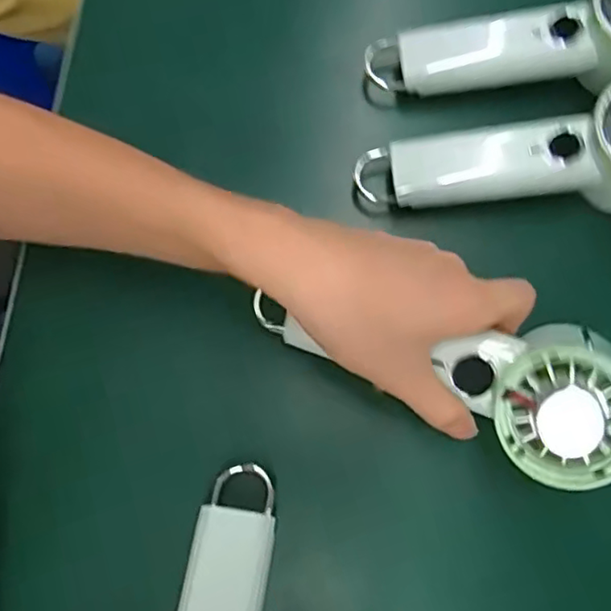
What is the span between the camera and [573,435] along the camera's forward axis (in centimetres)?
27.7

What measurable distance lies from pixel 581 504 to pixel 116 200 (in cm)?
32.5

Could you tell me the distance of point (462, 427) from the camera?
309 millimetres

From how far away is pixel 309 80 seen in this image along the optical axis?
0.819 metres

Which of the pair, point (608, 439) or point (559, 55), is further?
point (559, 55)

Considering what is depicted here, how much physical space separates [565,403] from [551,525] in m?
0.144

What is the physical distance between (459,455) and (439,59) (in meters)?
0.260

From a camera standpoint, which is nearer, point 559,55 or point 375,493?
point 559,55

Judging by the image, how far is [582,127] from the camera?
0.344m

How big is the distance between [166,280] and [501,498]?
257 millimetres

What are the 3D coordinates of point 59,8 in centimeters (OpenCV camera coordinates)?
(-26.3, -32.1, 65.5)

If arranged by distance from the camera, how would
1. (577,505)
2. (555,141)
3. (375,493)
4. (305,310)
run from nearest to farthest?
(305,310) < (555,141) < (577,505) < (375,493)

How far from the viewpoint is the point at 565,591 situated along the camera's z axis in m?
0.370

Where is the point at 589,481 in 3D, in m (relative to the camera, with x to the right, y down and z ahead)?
(0.130, 0.080, 0.280)

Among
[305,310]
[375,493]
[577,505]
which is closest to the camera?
[305,310]

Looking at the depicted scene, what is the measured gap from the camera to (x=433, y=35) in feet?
1.222

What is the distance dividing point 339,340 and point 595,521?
0.223 metres

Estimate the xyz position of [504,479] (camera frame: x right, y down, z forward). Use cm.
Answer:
(13.0, 11.2, 40.3)

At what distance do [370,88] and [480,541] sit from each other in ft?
1.002

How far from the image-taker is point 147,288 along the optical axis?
0.388 metres

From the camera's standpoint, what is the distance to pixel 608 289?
1.359 feet

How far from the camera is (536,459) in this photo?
0.940ft

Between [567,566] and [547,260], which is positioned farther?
[547,260]
